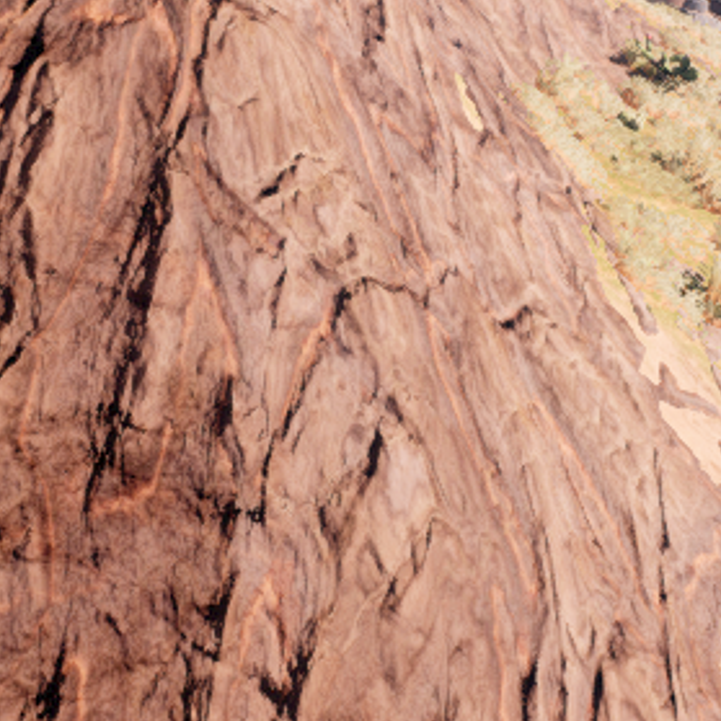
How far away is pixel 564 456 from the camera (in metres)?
3.36

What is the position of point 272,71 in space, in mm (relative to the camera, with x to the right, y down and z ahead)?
(-311, -1028, 2777)

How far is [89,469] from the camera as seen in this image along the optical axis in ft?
7.32

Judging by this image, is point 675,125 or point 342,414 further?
point 675,125

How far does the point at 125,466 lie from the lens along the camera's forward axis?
2.26 meters

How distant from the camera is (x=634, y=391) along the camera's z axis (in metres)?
3.98

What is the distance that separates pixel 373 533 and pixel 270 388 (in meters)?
0.54

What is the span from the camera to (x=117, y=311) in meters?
2.28

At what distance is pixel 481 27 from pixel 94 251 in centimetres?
529

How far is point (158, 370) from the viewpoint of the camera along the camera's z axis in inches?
91.1

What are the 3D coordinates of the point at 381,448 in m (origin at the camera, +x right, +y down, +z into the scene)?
(0.06, 0.25, 2.67)

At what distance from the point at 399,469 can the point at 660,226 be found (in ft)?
10.9

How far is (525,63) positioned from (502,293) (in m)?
4.52

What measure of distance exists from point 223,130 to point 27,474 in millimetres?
1156

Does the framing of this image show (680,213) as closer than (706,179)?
Yes

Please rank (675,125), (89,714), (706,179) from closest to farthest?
(89,714) → (706,179) → (675,125)

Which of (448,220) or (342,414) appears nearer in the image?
(342,414)

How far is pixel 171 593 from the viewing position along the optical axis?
7.51ft

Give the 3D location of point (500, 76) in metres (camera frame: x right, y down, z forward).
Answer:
(1.06, -2.19, 6.08)

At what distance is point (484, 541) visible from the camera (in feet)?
9.36

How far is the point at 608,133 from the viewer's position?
6775mm

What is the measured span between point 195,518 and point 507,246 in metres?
2.20

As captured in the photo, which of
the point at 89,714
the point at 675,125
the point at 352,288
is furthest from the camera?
the point at 675,125
